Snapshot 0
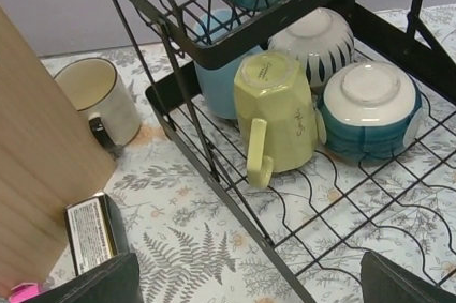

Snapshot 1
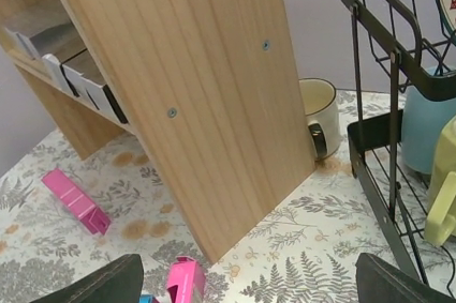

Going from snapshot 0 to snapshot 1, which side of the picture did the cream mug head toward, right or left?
right
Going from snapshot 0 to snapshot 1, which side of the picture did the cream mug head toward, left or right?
right
